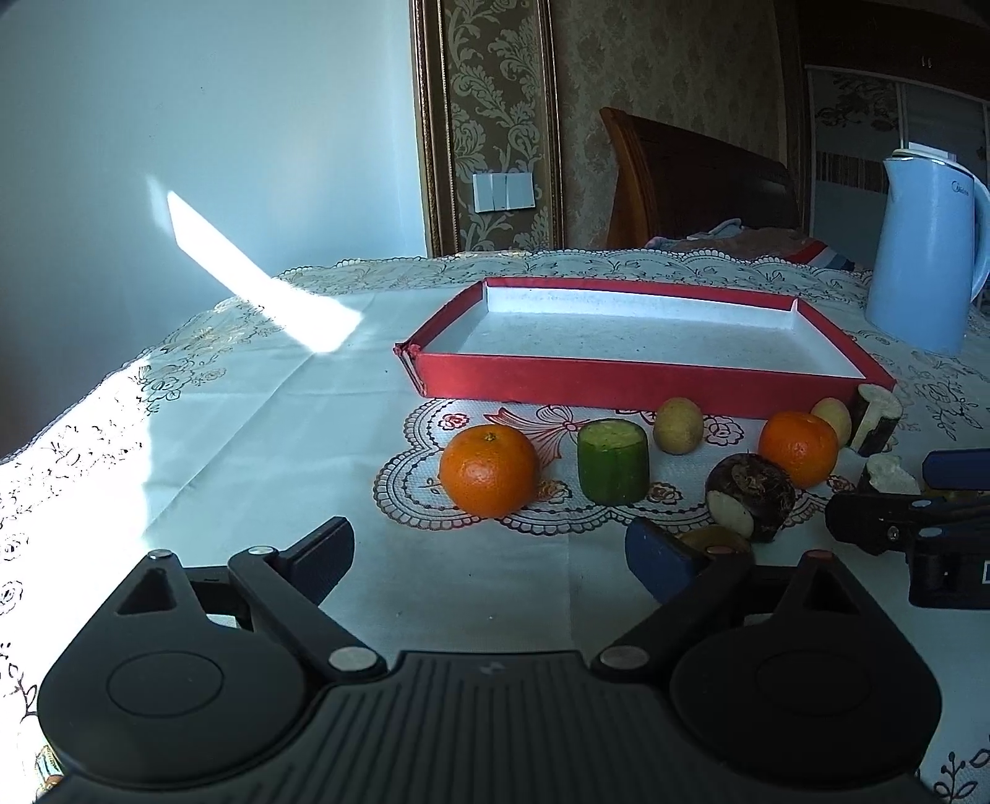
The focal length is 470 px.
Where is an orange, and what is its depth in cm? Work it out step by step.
Position in the image: (489, 464)
Edges: (439, 470), (539, 470)
Size in pixels = 539 - 439 = 100 px
Actual size ≈ 4.1 cm
Distance = focal length × actual size / size in pixels = 470 × 4.1 / 100 = 19.3 cm
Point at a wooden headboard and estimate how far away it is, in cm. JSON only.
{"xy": [682, 182], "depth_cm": 129.7}
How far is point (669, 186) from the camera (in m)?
1.248
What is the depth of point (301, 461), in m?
0.237
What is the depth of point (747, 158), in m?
1.667
